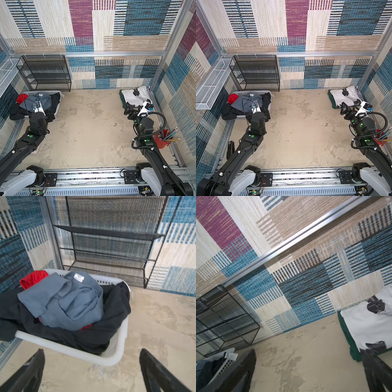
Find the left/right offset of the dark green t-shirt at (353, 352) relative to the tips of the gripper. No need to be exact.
14 centimetres right
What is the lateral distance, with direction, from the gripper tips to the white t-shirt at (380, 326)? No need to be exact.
22 centimetres right
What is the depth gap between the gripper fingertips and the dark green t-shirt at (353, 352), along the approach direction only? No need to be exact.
About 16 centimetres
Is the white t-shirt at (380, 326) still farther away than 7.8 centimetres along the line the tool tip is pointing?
Yes
